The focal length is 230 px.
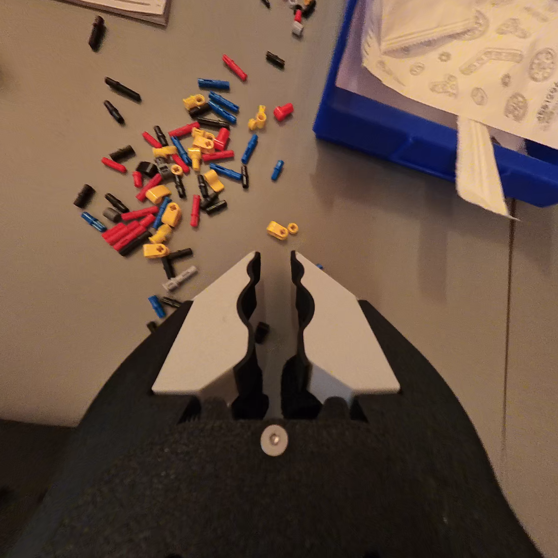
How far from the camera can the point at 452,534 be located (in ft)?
0.12

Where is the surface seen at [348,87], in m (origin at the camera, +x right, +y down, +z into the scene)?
(0.046, -0.127, 0.155)

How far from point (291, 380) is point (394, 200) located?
17.0cm

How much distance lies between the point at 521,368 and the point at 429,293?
105 mm

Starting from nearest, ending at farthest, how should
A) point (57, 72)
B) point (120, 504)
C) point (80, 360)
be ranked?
point (120, 504) < point (80, 360) < point (57, 72)

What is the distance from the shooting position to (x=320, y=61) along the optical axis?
207 mm

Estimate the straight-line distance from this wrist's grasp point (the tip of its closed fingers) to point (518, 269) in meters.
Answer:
0.23

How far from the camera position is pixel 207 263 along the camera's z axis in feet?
0.55

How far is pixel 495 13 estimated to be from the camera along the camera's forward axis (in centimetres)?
16.4

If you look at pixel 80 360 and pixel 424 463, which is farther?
pixel 80 360

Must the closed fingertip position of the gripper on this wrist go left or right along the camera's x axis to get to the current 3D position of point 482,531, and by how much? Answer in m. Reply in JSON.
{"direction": "right", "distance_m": 0.034}

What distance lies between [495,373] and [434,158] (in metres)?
0.18

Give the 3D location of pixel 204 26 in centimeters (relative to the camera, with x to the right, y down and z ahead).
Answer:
(-6.1, -20.7, 19.2)

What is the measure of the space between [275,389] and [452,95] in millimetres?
232

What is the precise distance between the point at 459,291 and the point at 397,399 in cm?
18.7

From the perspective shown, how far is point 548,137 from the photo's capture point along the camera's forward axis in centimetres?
17.1

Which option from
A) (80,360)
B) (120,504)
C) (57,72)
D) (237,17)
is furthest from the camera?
(237,17)

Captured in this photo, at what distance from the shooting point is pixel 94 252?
157 millimetres

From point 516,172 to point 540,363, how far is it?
166 mm

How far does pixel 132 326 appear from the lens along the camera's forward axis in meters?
0.15

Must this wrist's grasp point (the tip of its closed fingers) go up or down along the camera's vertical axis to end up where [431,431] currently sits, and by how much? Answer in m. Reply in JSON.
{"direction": "down", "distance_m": 0.051}

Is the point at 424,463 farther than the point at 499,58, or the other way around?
the point at 499,58

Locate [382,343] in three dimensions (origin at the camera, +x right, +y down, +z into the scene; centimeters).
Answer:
(3.3, 2.1, 7.6)

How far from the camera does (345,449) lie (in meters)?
0.05

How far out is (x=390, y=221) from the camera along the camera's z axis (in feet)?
0.65

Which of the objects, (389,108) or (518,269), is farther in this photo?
(518,269)

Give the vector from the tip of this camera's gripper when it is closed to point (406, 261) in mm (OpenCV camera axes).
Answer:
(108, 0, 44)
